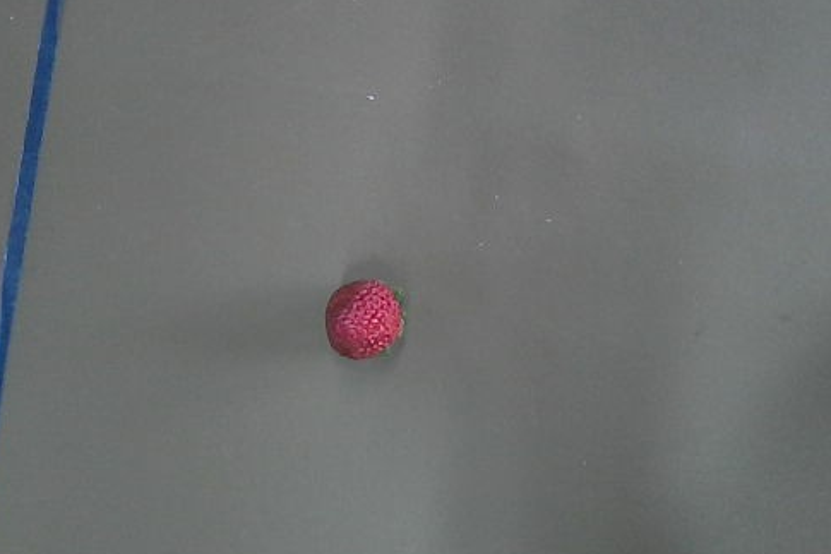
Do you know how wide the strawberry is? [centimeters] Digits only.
3.0
